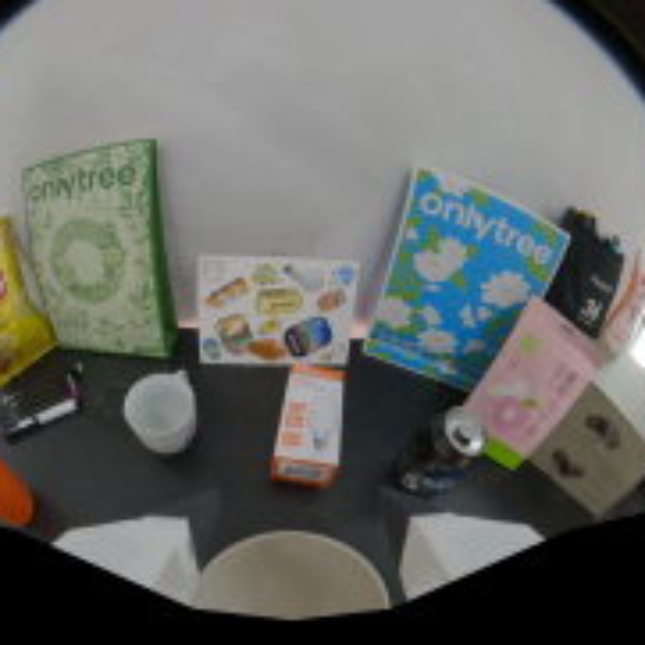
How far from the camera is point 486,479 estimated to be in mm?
329

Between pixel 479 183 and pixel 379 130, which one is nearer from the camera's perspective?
pixel 379 130

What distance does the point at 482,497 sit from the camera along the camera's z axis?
1.008ft

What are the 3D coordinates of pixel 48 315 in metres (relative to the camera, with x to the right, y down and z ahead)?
(-0.404, -0.018, 0.327)

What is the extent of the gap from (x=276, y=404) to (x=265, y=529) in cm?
15.9

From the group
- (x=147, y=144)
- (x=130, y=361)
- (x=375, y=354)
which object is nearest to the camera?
(x=147, y=144)

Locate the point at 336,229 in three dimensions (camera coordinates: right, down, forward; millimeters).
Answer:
(19, -114, 372)

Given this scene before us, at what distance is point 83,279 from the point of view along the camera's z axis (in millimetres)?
310

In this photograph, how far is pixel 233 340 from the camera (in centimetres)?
40.1

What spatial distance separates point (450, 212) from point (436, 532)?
31.6 cm

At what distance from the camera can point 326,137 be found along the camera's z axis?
29.1cm

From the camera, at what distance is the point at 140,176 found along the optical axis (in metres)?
0.260

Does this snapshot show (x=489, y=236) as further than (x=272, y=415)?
No

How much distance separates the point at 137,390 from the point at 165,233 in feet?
0.641

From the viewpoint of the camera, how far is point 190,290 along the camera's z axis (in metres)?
0.408

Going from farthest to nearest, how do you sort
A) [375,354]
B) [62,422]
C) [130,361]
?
[375,354]
[130,361]
[62,422]

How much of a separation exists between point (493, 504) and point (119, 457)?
458mm

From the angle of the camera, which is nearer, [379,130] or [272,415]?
[379,130]

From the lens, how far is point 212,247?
367mm

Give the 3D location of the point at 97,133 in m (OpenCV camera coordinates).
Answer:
(-0.245, -0.224, 0.230)

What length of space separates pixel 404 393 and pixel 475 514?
0.200 meters

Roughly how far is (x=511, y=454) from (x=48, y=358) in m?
0.699

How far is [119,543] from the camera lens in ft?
0.214
